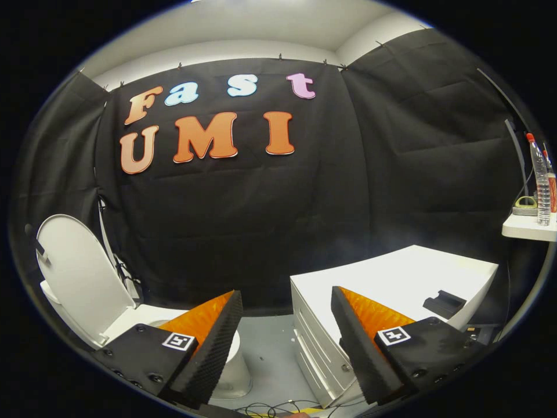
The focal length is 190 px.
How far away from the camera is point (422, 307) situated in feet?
0.923

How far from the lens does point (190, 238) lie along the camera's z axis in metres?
1.179

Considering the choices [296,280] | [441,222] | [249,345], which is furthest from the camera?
[249,345]

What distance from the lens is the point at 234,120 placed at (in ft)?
3.522

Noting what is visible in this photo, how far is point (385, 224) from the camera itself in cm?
119.7

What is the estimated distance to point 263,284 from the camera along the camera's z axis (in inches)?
51.25

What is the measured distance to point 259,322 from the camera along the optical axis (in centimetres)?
139.7

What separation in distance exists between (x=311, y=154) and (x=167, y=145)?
3.218ft

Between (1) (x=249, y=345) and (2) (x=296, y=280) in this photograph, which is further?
(1) (x=249, y=345)

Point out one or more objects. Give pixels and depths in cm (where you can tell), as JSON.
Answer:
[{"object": "grey floor", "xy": [271, 348], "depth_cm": 102.6}, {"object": "white toilet", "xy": [233, 360]}, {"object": "white cabinet", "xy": [401, 278], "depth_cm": 46.4}, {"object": "shelf", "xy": [530, 227]}]

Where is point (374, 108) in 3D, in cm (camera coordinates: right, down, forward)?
(70.1, -86.3, 105.1)

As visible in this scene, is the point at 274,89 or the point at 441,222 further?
the point at 274,89

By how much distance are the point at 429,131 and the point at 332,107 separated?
0.733 m

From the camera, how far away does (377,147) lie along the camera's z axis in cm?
113.7

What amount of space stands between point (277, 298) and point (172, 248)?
0.927 metres

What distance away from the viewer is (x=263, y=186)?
1.174 meters

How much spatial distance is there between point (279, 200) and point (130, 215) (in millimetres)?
1152

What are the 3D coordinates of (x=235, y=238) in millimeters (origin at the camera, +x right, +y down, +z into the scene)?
(-285, 227, 1213)
